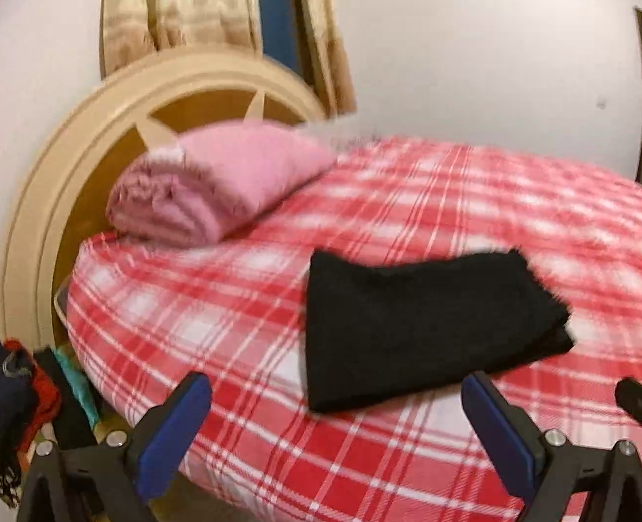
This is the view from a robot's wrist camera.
Kindly provide the distance between the plaid bed @ (565,229) and the spot at pixel (133,305). [cm]

Straight line: 88.8cm.

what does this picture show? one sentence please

two robot grippers are in front of a bed that has folded fabric lying on it.

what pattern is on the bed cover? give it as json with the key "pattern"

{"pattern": "plaid"}

The spot at pixel (267,261) from the spot at pixel (279,177), distance? [cm]

Somewhere around 24.3cm.

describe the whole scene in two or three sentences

a bed with a red and white plaid cover and a curved wooden headboard stands in a room with pale walls and a curtained window. a folded pink blanket sits near the headboard and a folded black cloth lies on the cover. black grippers with blue pads reach in from the bottom, and some dark, red and teal fabric is piled at the lower left.

